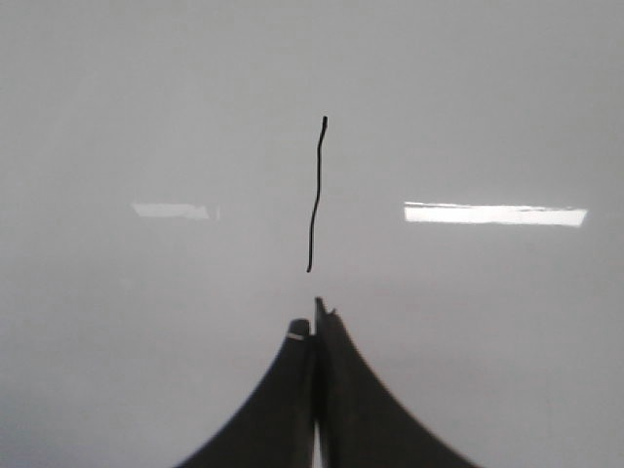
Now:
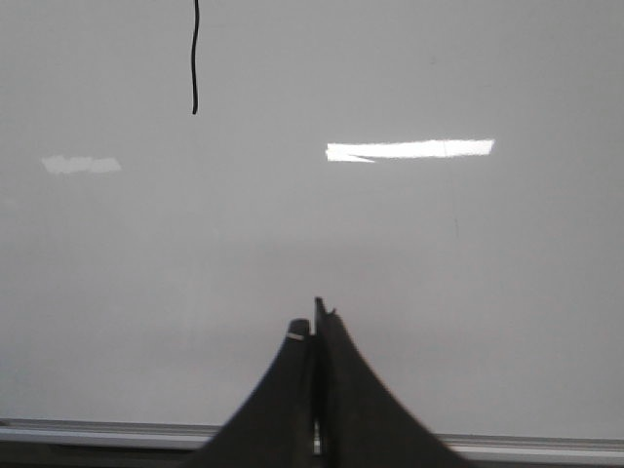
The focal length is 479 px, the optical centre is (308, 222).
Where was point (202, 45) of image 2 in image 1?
[320, 214]
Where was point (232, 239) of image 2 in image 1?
hidden
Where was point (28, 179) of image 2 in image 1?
[164, 314]
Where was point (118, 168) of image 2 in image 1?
[239, 312]
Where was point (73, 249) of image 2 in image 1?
[194, 379]
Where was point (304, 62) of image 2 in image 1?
[411, 237]
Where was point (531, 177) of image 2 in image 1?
out of view
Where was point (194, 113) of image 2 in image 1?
[309, 272]
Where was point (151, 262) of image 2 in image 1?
hidden
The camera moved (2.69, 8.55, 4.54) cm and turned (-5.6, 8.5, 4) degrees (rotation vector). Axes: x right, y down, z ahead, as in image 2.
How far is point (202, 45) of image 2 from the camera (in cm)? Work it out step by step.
In image 1: (320, 214)
Lens distortion: small
With the camera's turn undone = (320, 214) rotated by (5.6, -8.5, -4) degrees = (246, 168)
Shift in y = 168 - 45 = 123 px
Pixels from centre = 168 - 222 = -54 px
Depth = (focal length · move down - pixels from centre · move ahead) / shift = (479 · 8.55 - (-54) · 4.54) / 123 = (4095.45 - (-245.16)) / 123 = 4340.61 / 123 = 35.3 cm
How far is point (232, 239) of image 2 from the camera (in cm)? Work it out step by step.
In image 1: hidden, so can't triangulate
Estimated depth ≈ 36.0 cm
